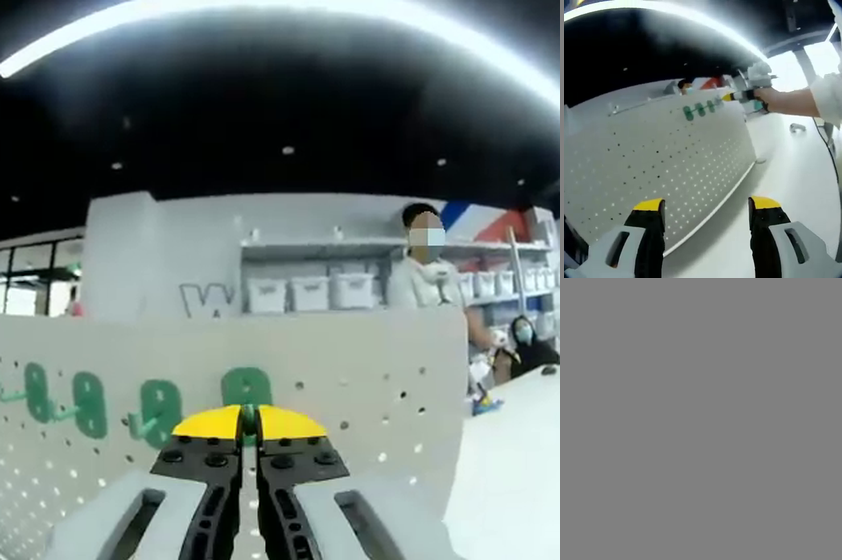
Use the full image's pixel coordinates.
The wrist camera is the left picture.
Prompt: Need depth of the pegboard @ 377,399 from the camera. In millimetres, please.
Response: 143 mm

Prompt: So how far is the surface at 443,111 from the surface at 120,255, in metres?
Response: 3.338 m

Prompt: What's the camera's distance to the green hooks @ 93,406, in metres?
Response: 0.133 m

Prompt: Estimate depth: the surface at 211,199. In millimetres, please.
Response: 2758 mm

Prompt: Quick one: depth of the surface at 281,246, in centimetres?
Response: 216.3 cm

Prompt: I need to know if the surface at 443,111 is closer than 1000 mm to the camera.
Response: no

